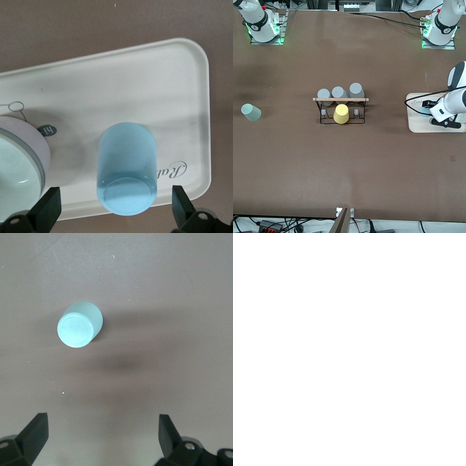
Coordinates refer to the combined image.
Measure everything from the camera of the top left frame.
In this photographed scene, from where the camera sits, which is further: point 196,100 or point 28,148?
point 196,100

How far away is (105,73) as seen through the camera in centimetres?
21.2

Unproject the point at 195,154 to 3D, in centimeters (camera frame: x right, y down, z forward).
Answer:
(10.6, 5.1, 24.4)

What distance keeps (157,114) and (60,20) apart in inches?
5.79

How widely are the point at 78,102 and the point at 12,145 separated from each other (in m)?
0.082

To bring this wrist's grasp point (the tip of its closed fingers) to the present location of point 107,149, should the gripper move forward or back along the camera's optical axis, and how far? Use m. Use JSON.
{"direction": "forward", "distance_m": 0.037}

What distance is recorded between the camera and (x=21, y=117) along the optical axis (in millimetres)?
236

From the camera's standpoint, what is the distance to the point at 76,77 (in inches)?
8.45

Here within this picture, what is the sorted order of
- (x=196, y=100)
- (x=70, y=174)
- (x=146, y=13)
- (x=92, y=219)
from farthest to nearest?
(x=92, y=219)
(x=70, y=174)
(x=196, y=100)
(x=146, y=13)

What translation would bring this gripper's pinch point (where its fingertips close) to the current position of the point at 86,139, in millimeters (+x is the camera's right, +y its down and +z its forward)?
(-39, -35, 79)

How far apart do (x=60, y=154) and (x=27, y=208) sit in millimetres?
71

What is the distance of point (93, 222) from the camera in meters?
0.299

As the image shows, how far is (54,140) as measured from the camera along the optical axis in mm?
246

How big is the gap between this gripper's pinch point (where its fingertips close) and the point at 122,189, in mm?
4

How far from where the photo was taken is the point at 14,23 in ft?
0.652

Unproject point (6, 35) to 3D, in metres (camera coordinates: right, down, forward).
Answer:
(-0.115, -0.085, 0.203)

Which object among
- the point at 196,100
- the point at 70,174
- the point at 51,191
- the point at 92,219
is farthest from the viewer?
the point at 92,219

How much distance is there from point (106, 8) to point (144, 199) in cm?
18.7

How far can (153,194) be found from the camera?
16.6 centimetres

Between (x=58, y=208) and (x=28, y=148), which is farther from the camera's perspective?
(x=28, y=148)

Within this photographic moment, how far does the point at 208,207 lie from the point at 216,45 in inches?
9.33

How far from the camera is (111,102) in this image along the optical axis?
224mm

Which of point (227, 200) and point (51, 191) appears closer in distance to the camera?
point (51, 191)

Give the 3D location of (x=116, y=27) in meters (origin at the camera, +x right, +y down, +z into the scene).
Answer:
(0.000, -0.092, 0.195)

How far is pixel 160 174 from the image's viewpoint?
25.9cm

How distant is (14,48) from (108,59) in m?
0.101

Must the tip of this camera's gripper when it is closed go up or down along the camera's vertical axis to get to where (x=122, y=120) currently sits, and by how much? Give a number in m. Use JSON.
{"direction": "up", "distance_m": 0.058}
